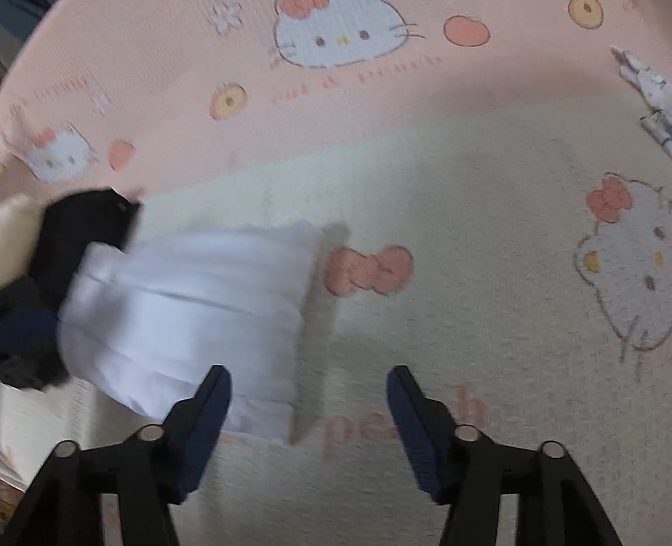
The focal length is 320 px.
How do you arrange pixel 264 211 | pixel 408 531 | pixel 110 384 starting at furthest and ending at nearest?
1. pixel 264 211
2. pixel 110 384
3. pixel 408 531

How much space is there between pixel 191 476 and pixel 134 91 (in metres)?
0.600

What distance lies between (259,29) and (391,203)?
0.372 m

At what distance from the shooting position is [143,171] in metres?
0.432

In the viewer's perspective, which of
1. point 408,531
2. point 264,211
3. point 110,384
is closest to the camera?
point 408,531

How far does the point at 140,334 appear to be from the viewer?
0.170 meters

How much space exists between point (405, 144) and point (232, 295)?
0.197m

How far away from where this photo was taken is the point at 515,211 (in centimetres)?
19.2

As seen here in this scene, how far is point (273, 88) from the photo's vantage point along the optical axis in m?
0.390

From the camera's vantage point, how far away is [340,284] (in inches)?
8.24

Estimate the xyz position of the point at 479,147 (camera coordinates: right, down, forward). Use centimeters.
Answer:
(12.3, -10.5, 23.0)

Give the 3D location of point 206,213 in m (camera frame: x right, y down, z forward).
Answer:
(-0.135, -0.063, 0.304)

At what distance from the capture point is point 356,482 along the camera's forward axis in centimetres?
14.1

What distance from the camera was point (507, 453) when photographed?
6.6 centimetres

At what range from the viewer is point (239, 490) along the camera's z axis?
15.4 centimetres

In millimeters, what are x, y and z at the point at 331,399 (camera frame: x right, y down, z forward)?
(-2, 73, 171)

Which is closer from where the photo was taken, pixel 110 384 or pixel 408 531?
pixel 408 531

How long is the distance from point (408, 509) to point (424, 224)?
17.8cm

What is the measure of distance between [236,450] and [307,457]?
0.162 ft

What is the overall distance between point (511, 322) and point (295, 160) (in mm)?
242

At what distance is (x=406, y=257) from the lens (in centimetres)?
20.3

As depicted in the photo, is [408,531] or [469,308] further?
[469,308]

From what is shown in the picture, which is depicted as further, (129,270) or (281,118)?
(281,118)
